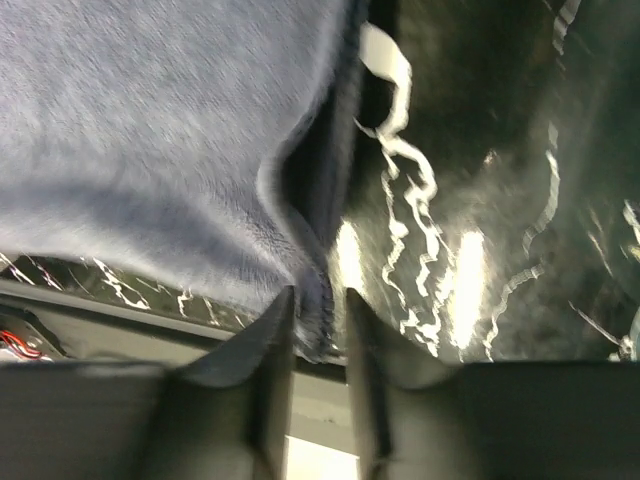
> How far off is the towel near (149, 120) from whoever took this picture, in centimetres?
15.6 cm
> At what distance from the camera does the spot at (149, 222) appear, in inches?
7.1 in
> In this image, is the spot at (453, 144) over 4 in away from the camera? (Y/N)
Y
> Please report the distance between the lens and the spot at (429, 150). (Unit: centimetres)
13.8 cm
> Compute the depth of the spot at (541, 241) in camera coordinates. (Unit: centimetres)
14.7 cm
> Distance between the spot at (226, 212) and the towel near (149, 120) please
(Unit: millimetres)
48 mm
